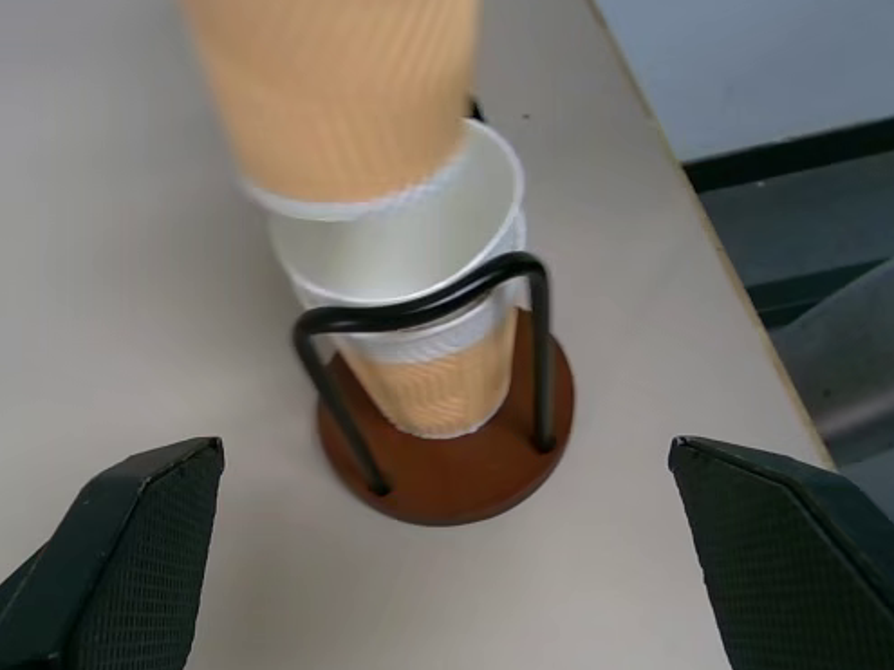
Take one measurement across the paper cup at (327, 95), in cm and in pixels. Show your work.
Actual size ≈ 5.1 cm
Edge pixels: (214, 95), (466, 95)
Apparent size = 466 - 214 = 252 px
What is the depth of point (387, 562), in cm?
26.2
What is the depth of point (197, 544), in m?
0.090
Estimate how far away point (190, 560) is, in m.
0.087
